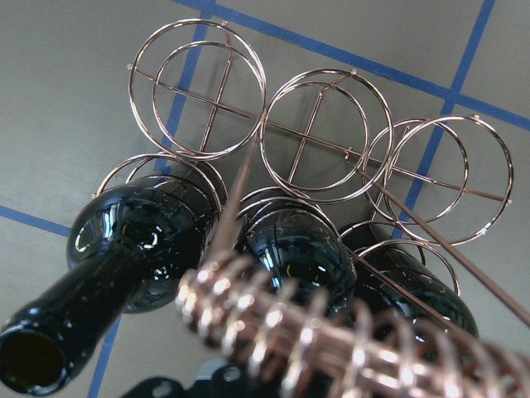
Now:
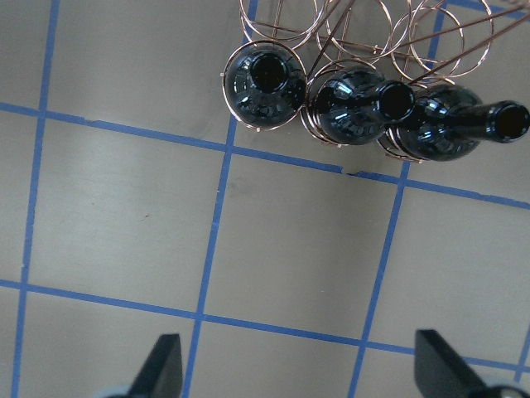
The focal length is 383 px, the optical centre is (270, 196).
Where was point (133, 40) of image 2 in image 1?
[18, 93]
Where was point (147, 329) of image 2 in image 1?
out of view
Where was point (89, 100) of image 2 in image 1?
out of view
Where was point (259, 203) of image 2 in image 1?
[168, 327]
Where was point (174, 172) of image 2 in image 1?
[58, 272]
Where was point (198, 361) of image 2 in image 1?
out of view
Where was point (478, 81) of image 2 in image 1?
[478, 211]
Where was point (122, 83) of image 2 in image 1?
out of view
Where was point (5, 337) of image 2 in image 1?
out of view
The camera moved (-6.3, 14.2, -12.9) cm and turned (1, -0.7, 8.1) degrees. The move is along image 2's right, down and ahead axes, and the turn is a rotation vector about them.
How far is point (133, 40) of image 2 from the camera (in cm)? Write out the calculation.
Match in image 1: (18, 93)
Lens distortion: small
Corrected for the turn = (18, 93) rotated by (-1, 0.7, -8.1) degrees = (14, 137)
Disparity in x = 14 - 133 = -119 px
Pixels from centre = 14 - 270 = -256 px
Depth = (focal length * move right - pixels from centre * move ahead) / disparity = (383 * (-6.3) - (-256) * (-12.9)) / (-119) = (-2412.9 - 3302.4) / (-119) = -5715.3 / (-119) = 48.0 cm
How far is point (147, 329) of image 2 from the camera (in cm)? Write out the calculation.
Match in image 1: out of view, so can't triangulate
Estimated depth ~ 53.5 cm
